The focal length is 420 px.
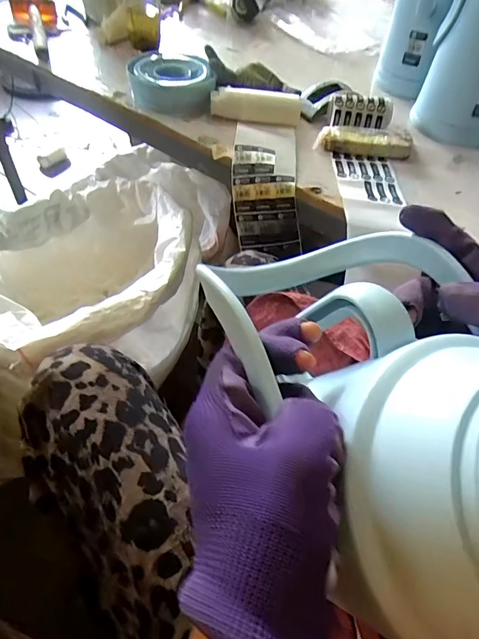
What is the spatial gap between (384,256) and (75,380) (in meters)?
0.30

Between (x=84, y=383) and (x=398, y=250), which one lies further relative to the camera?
(x=84, y=383)

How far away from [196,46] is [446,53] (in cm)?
60.1

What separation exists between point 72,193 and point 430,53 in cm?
68.8

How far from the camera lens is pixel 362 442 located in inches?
7.17

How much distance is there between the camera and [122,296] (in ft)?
1.88

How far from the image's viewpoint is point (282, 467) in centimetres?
15.7

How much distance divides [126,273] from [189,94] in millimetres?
326

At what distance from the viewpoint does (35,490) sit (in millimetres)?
421

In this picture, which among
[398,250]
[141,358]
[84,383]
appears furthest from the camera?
[141,358]

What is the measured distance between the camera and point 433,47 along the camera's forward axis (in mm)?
743

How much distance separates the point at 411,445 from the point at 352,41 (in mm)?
1050

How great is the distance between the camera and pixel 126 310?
55.3 cm

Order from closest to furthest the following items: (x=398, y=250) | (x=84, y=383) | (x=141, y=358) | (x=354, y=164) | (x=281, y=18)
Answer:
1. (x=398, y=250)
2. (x=84, y=383)
3. (x=141, y=358)
4. (x=354, y=164)
5. (x=281, y=18)

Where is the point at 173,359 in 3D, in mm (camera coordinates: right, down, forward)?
(-102, 61, 647)

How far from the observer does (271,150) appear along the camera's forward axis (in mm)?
656

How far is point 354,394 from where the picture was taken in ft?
0.69

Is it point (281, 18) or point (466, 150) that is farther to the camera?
point (281, 18)

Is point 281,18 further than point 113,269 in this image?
Yes

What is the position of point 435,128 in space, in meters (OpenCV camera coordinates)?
(0.336, -0.327, 0.721)

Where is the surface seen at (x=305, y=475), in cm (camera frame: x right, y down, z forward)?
(2.4, 5.8, 15.5)

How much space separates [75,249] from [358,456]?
737 mm

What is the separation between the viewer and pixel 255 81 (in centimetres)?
77.0
